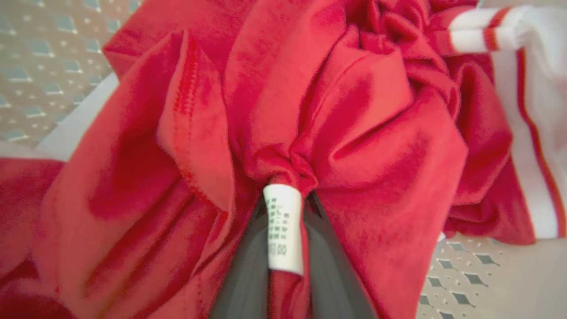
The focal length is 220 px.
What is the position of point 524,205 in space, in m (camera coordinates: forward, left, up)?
(0.100, -0.119, -0.018)

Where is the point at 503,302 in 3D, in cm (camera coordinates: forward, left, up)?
(9.1, -10.0, -6.1)

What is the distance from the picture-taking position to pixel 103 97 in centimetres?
11.3

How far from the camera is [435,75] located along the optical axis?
103 mm

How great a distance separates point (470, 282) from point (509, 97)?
98 mm

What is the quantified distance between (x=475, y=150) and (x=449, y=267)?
0.215 ft

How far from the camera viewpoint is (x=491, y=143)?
0.111 m

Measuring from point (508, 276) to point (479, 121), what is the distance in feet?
0.256

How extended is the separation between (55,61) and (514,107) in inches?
8.66

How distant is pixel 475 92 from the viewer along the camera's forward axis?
0.111 metres

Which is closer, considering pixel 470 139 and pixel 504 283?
pixel 504 283

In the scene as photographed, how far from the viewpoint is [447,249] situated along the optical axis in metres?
0.119

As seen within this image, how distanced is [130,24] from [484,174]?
7.68 inches

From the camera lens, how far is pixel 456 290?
108 millimetres

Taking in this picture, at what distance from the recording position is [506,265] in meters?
0.096

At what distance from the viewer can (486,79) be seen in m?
0.109

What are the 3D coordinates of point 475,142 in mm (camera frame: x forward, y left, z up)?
(114, -105, 15)

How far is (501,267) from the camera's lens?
0.097 metres
